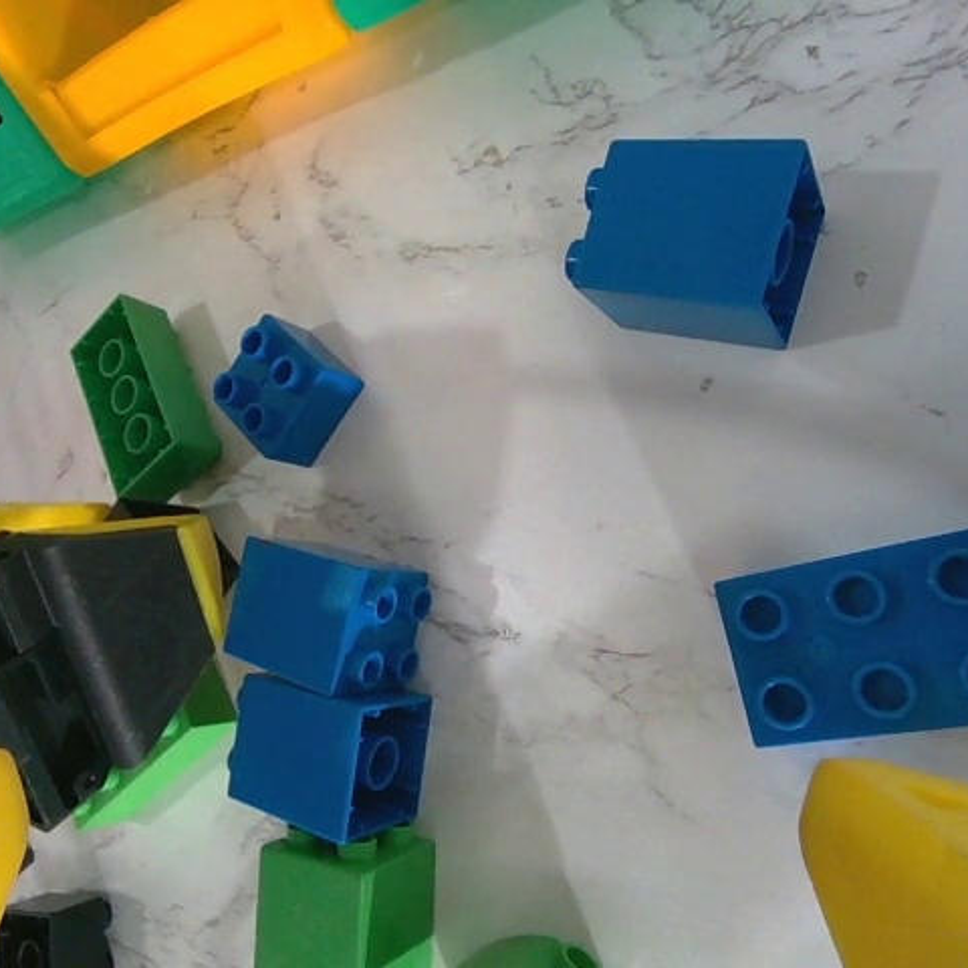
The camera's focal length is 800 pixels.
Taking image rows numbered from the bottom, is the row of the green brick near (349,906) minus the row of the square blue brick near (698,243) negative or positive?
Negative.
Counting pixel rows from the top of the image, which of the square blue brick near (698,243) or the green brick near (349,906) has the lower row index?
The square blue brick.
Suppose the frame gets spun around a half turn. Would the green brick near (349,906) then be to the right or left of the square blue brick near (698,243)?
Right.
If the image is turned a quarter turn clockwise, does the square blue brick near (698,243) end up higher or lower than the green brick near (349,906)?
Lower.
